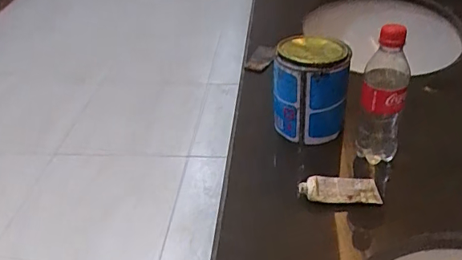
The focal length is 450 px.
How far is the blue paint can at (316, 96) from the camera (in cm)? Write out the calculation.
Edge pixels: (311, 36), (311, 145)
True size: about 15.9 cm
Size in pixels = 145 - 36 = 109 px
Distance from the camera = focal length * true size / size in pixels = 450 * 15.9 / 109 = 65.6 cm
